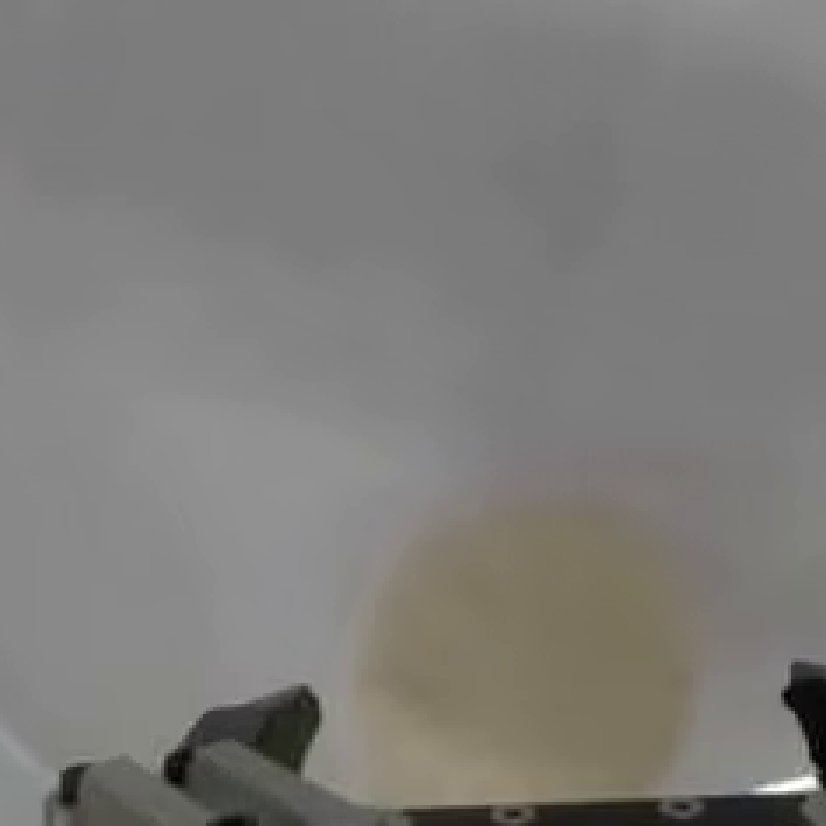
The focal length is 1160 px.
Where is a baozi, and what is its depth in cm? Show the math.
Pixel: (530, 638)
Opposite edges: (360, 655), (689, 647)
Apparent span = sqrt((689 - 360)^2 + (655 - 647)^2) = 329 px
Actual span: about 8.4 cm
Distance = focal length * actual span / apparent span = 1160 * 8.4 / 329 = 29.6 cm
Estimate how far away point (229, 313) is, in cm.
27.5
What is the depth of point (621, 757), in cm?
29.8
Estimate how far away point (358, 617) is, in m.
0.29
